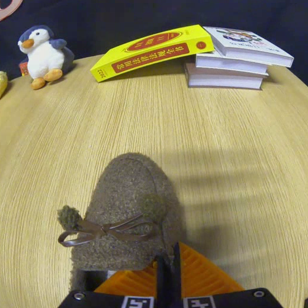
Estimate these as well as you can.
> Tell me if the counter at pixel (257, 171) is nearer to the camera than 49 cm. True or false?
True
> Would the spot at pixel (155, 31) be farther from the viewpoint than the spot at pixel (77, 126)? True or false?
True
> How far from the camera would you say the spot at pixel (171, 171) is? Report lengths in cm.
24.3 cm
> What's the 3D distance the spot at pixel (70, 255) to the counter at pixel (257, 171)? Report lengths in cm.
26.5 cm
> So how far is the spot at pixel (208, 113) from the spot at pixel (66, 64)? Report lengths in cm.
41.8 cm
